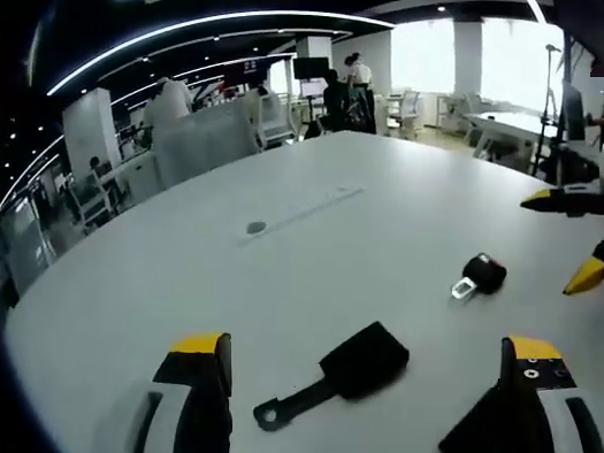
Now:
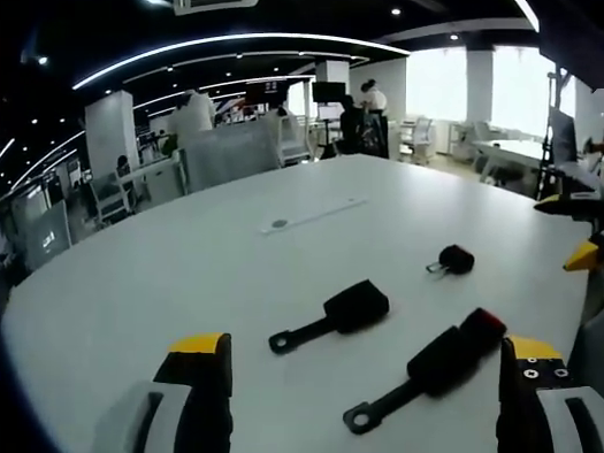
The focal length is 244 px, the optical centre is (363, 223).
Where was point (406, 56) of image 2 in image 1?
[391, 29]
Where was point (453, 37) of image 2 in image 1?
[440, 8]
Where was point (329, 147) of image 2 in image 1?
[313, 124]
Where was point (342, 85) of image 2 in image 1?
[324, 60]
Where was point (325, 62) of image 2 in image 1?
[306, 38]
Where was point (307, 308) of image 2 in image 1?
[297, 360]
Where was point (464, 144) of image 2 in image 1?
[453, 116]
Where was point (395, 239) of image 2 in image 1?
[401, 244]
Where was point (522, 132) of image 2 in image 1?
[513, 104]
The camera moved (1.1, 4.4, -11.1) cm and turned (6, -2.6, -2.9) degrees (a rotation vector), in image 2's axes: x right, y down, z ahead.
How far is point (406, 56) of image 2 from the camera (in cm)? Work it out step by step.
In image 1: (391, 29)
Lens distortion: too large to triangulate
Estimated depth ≈ 452.3 cm
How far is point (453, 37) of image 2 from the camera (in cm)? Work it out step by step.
In image 1: (440, 8)
Lens distortion: too large to triangulate
Estimated depth ≈ 334.6 cm
